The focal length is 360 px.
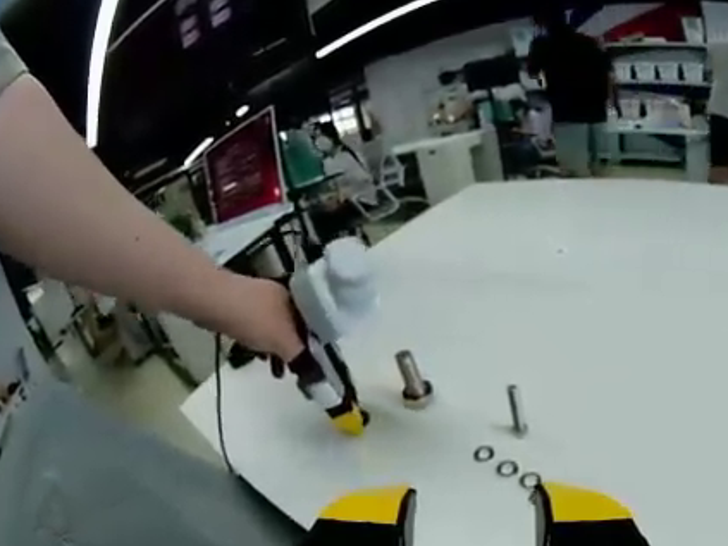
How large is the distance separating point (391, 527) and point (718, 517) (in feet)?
0.897

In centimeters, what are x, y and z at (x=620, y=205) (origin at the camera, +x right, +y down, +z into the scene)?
(59.7, -18.7, 71.1)

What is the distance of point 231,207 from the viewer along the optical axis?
93.4cm

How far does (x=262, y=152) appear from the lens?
80.1 cm

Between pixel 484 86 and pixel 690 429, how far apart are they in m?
3.915

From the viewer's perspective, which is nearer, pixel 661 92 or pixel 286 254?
pixel 286 254

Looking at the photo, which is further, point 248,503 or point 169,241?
point 248,503

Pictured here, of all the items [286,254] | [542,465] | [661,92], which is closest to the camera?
[542,465]

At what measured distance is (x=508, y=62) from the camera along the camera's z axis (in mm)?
3108

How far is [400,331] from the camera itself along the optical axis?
1.762ft

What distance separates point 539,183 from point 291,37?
4.288 metres

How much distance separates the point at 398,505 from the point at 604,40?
5.377m

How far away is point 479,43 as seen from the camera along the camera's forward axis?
443.5cm

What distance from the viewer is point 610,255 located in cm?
51.9

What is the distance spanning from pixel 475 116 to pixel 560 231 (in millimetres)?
3957

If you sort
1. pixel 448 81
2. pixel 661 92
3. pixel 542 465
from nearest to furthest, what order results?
pixel 542 465
pixel 661 92
pixel 448 81

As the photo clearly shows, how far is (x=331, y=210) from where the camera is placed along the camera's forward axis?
2635 millimetres

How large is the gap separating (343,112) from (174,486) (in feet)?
18.661

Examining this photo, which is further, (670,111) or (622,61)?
(622,61)

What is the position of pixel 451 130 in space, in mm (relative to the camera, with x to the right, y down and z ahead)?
(1019, -1857, 4341)

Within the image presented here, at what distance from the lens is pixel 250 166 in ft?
2.759

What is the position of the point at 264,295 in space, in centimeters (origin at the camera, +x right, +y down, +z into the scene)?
(-8.5, 1.6, 30.1)

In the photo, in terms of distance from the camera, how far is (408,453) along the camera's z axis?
1.063ft
